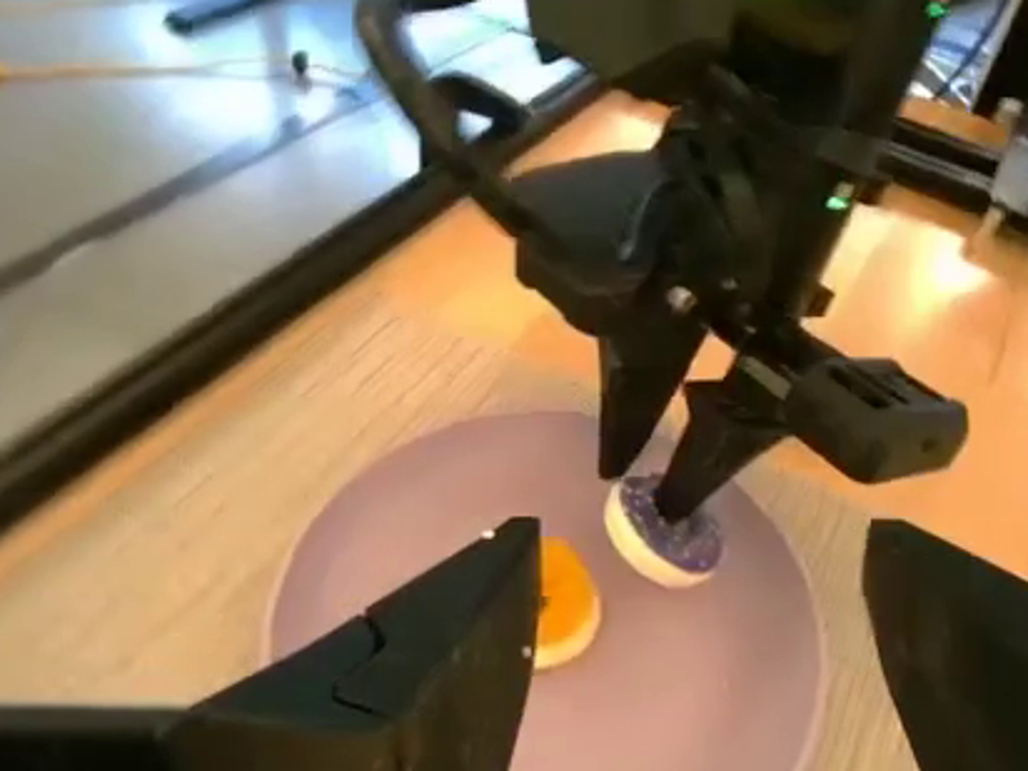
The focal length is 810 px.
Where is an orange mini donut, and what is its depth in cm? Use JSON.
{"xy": [570, 595], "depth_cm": 29.8}
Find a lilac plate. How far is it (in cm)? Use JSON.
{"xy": [669, 727], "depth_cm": 28.8}
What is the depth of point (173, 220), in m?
1.875
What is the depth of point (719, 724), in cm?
29.1
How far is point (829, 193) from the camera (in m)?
0.241
